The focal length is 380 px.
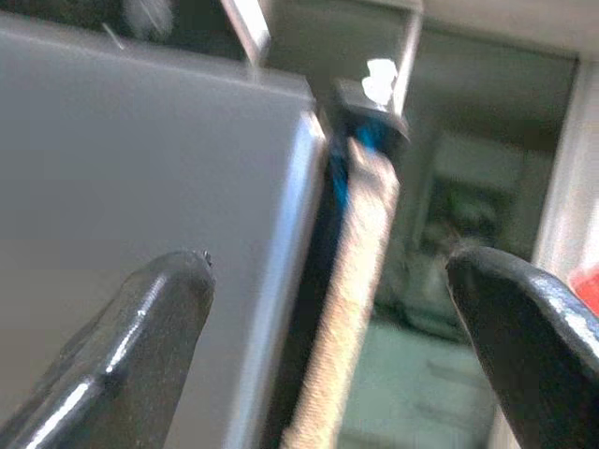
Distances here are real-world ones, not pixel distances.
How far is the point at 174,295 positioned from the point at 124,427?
0.079 ft

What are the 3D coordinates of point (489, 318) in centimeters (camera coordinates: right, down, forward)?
(4.0, 2.0, 8.1)

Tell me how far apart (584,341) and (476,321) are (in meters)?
0.03

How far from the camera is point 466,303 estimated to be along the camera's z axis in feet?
0.30

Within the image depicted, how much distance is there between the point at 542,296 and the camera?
6.7 cm

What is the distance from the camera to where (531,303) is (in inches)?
2.68

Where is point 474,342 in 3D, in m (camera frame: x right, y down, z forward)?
(0.040, 0.028, 0.089)

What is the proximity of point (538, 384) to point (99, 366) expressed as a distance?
7.3 cm

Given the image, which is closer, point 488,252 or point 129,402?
point 129,402

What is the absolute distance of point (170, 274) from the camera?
7.6 centimetres

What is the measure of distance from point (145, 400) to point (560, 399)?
0.229ft

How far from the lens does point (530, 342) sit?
68mm

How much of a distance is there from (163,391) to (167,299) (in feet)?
0.06

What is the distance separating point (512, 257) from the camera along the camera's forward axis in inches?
3.20

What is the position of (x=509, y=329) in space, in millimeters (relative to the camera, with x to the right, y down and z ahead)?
(41, 21, 74)

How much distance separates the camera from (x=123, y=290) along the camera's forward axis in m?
0.07

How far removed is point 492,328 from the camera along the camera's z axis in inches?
3.17

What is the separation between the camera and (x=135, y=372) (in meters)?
0.06

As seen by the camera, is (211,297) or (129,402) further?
(211,297)
